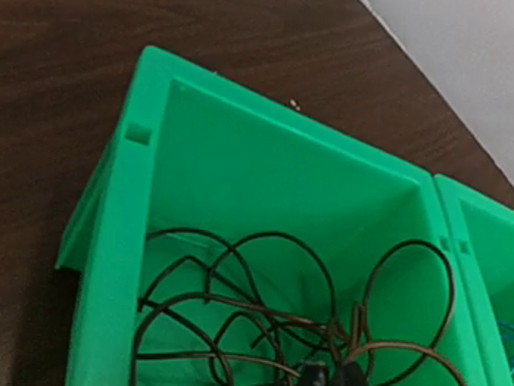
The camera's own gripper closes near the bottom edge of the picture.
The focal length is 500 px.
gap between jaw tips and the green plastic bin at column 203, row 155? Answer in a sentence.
The green plastic bin at column 203, row 155 is located 8.7 centimeters from the end effector's fingertips.
